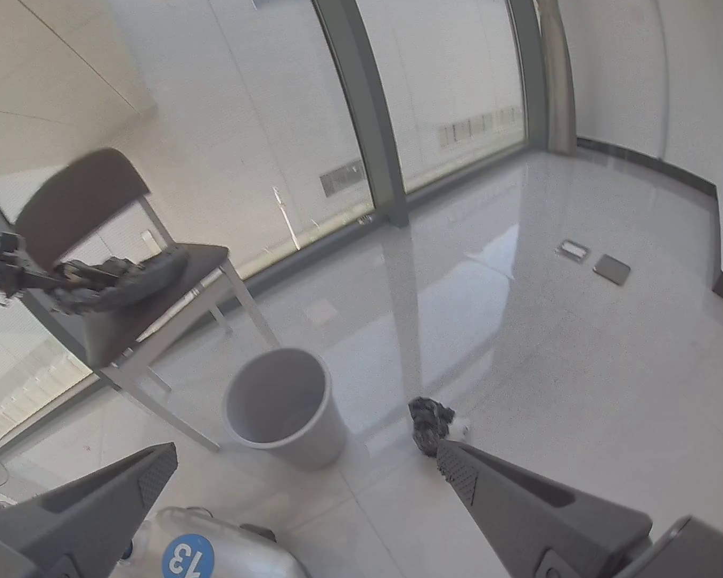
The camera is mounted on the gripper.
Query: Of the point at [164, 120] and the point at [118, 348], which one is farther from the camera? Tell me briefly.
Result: That would be the point at [164, 120].
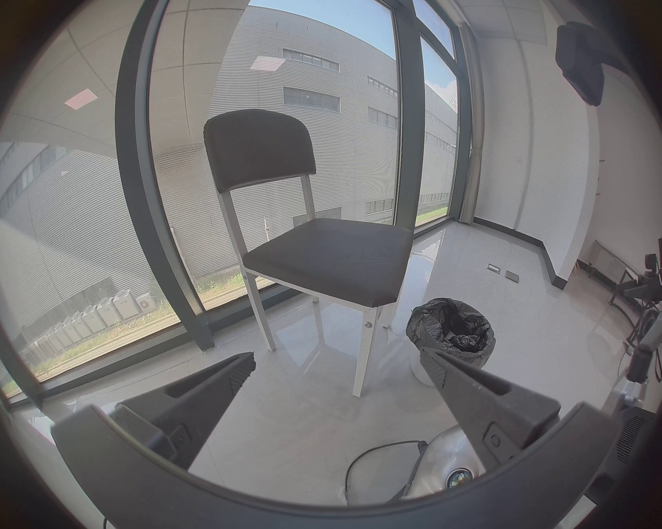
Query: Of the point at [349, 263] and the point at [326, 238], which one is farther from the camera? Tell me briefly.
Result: That would be the point at [326, 238].
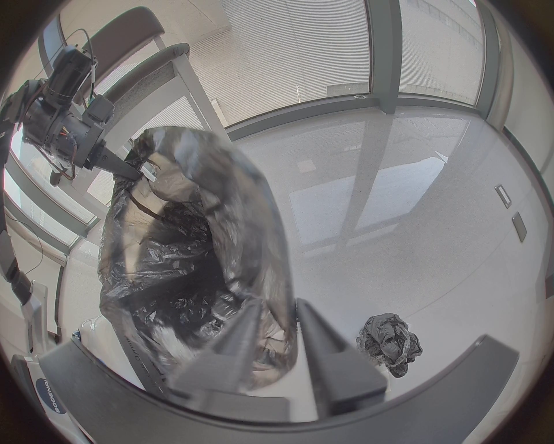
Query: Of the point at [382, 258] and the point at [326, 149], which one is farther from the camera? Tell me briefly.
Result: That would be the point at [326, 149].
